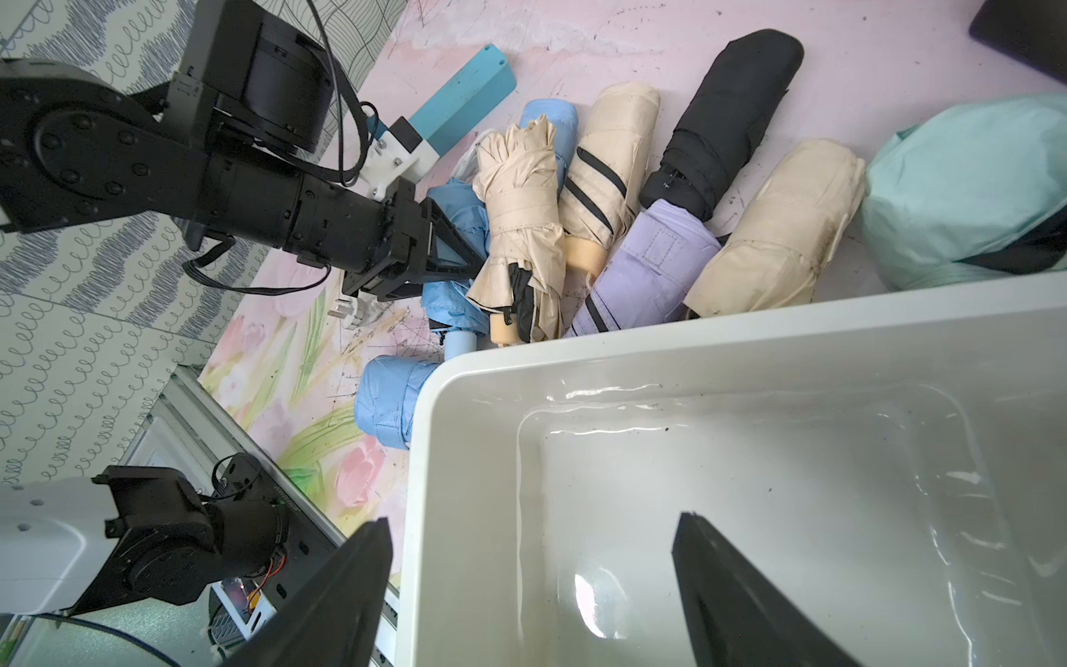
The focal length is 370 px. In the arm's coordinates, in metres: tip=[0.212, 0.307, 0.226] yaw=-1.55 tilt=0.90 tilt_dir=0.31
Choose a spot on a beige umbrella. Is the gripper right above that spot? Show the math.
Beige umbrella: at (520, 232)
Spot straight below the gripper: (627, 505)
Offset right in the image ~ -0.056 m
Offset up in the image ~ 0.187 m
Image right, in the arm's axes = (cos(yaw), sin(yaw)) = (cos(-1.55), sin(-1.55)) = (0.021, -1.000)
Image up, in the arm's axes = (-sin(yaw), cos(yaw)) = (1.000, 0.021)
Move = offset right * image right + offset up * image up = -0.056 * (0.021, -1.000) + 0.187 * (1.000, 0.021) = (0.186, 0.060) m
New position = tip + move = (0.212, 0.307) + (0.186, 0.060) = (0.398, 0.367) m
Distance to move = sqrt(0.186**2 + 0.060**2) = 0.195 m
Lined up (within 0.02 m)? 0.195 >= 0.02, so no
